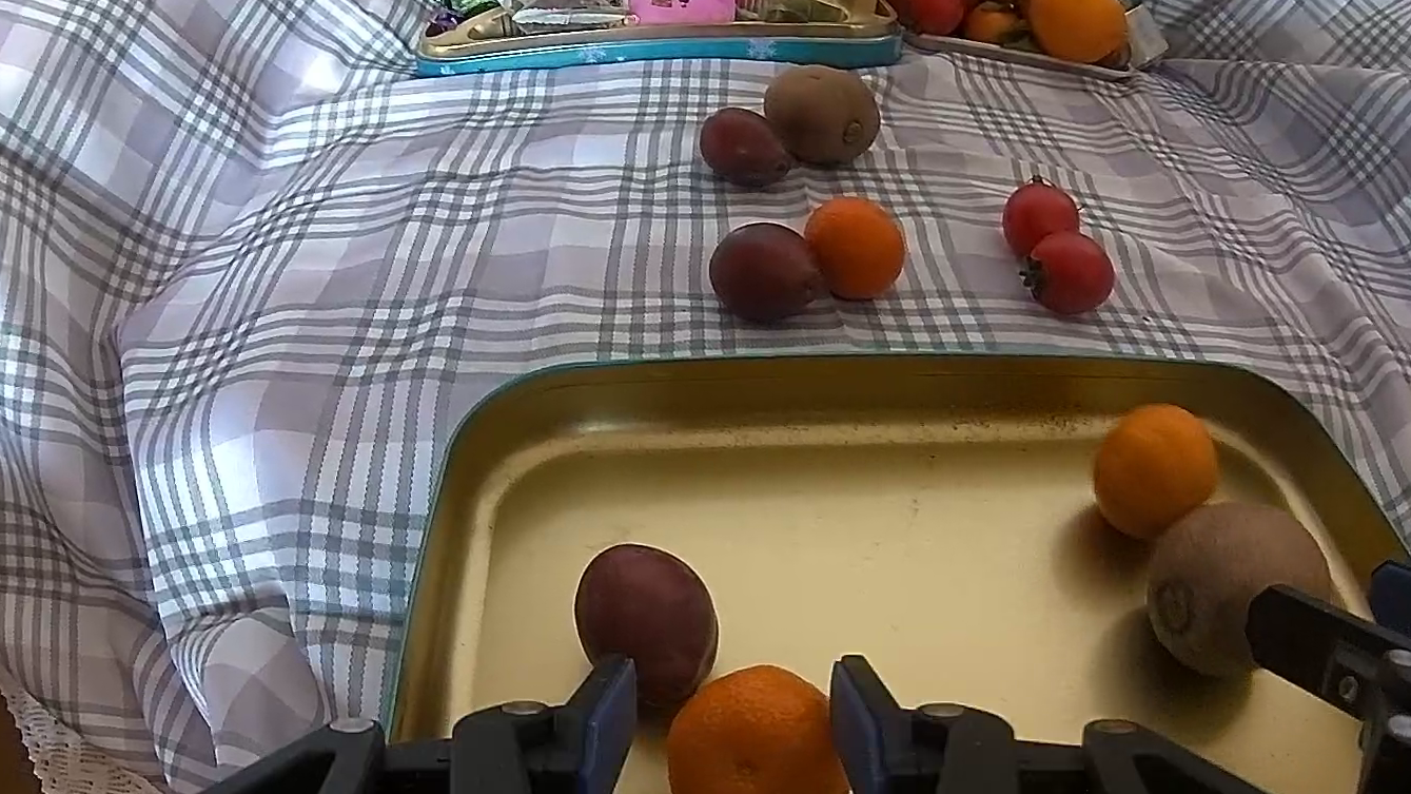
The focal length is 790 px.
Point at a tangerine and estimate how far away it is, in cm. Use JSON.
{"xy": [855, 249], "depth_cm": 27.7}
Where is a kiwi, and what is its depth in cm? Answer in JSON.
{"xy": [1232, 584], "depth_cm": 17.7}
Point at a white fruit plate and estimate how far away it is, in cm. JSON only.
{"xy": [1021, 10], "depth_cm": 44.6}
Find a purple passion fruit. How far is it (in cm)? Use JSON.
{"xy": [644, 611], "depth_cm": 18.7}
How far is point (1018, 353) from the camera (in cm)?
27.9
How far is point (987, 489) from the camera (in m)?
0.257
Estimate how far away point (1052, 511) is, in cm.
25.2
